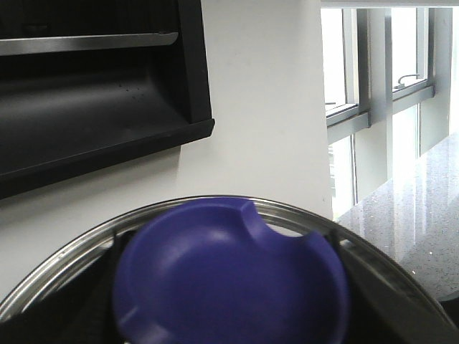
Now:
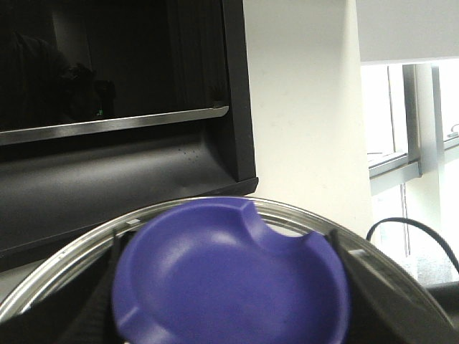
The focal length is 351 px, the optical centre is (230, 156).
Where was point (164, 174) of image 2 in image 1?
[103, 113]
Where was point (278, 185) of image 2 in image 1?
[235, 131]
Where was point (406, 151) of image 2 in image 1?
[357, 102]
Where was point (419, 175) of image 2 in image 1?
[369, 126]
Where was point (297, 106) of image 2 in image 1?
[256, 43]
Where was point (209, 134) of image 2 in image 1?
[156, 68]
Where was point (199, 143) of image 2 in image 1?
[144, 79]
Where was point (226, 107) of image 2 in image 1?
[175, 34]
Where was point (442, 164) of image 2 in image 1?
[390, 115]
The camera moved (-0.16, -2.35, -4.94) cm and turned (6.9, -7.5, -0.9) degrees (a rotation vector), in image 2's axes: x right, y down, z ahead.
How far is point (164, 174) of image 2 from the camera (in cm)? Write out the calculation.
Same point in image 1: (103, 113)
Lens distortion: small
Corrected for the turn = (103, 113) rotated by (-6.9, 7.5, 0.9) degrees = (154, 155)
Shift in y = 155 − 174 = -19 px
Pixels from centre = 155 − 156 = -1 px
Depth = (focal length × move down − pixels from centre × move ahead) / shift = (351 × (-2.35) − (-1) × (-4.94)) / (-19) = (-824.85 − 4.94) / (-19) = -829.79 / (-19) = 43.7 cm
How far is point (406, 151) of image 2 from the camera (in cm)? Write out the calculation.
Same point in image 1: (357, 102)
Lens distortion: small
Corrected for the turn = (357, 102) rotated by (-6.9, 7.5, 0.9) degrees = (411, 145)
Shift in y = 145 − 151 = -6 px, too small to triangulate
Estimated depth ≈ 152.7 cm
